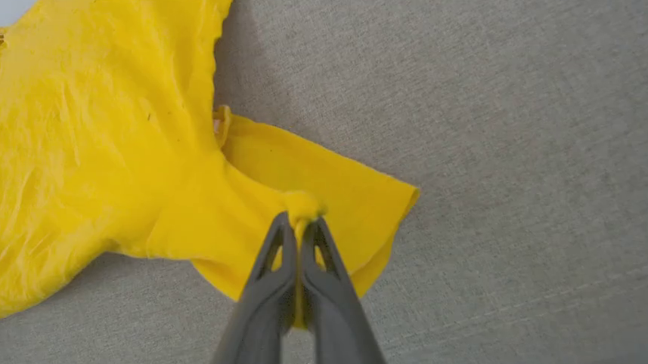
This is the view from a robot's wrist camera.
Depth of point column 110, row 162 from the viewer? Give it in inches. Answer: Looks like 8.2 inches.
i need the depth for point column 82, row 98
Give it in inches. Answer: About 9.5 inches from the camera.
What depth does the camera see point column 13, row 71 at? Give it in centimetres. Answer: 31.1 centimetres, roughly.
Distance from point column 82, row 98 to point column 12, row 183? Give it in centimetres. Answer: Just about 9.4 centimetres.
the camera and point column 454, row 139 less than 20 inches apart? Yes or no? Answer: Yes.
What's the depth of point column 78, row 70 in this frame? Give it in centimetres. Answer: Estimated at 25.2 centimetres.
